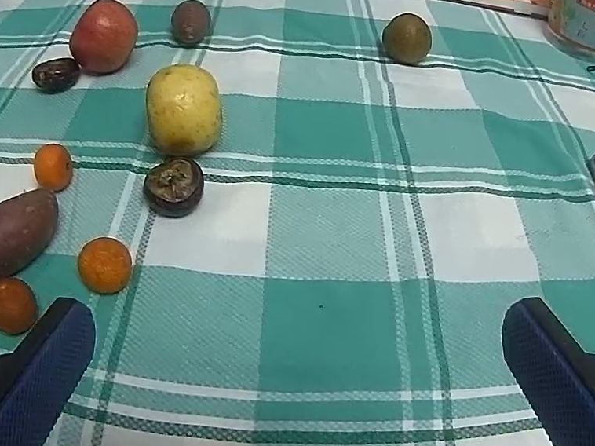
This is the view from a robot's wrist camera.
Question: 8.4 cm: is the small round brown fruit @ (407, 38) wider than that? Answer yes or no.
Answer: No.

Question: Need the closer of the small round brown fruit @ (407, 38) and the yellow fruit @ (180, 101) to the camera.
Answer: Pretty sure it's the yellow fruit.

